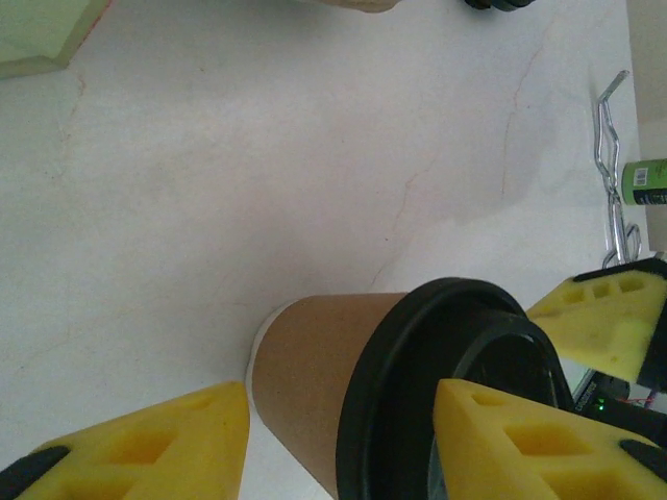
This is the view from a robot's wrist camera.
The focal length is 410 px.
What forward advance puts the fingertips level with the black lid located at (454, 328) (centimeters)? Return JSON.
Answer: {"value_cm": 1.9}
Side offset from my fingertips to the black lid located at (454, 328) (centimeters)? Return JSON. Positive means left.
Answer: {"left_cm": -3.0}
